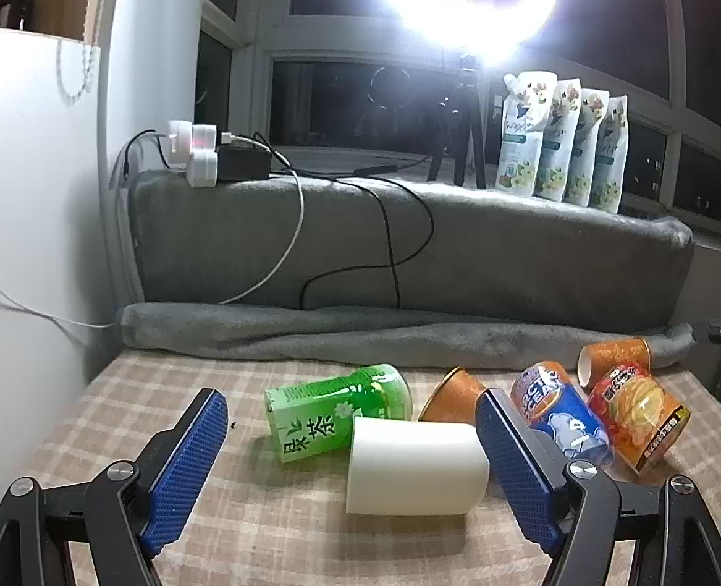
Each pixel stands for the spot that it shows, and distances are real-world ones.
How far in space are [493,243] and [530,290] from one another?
8.6 centimetres

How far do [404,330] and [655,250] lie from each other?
400mm

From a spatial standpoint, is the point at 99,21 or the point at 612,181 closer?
the point at 99,21

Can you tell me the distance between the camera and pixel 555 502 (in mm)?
66

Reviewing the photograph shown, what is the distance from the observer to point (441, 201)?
418 millimetres

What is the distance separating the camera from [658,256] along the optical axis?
0.44 m

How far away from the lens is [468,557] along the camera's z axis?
21.2 cm

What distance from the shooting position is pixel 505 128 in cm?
59.3

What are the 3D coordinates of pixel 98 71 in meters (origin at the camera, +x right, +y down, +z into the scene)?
(-0.332, -0.283, 0.337)

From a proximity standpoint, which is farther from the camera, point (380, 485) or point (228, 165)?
point (228, 165)

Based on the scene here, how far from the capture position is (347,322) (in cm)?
44.2

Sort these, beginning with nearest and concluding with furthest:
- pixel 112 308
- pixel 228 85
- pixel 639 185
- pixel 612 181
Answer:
pixel 112 308
pixel 612 181
pixel 228 85
pixel 639 185

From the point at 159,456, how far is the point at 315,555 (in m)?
0.19

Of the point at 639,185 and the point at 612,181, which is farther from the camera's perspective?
the point at 639,185

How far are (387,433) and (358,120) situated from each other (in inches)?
42.26

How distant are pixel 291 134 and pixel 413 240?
86.6 centimetres

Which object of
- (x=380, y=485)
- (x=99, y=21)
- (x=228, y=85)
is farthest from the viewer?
(x=228, y=85)

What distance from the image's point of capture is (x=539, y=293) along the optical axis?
1.502ft

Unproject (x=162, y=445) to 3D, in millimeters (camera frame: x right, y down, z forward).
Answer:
(-49, 38, 81)

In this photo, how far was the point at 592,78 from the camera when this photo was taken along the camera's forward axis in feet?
3.25

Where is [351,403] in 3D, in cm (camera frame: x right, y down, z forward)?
(-0.7, 8.8, 29.3)

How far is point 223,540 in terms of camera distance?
0.692ft

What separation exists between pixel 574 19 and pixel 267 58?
1.07 meters
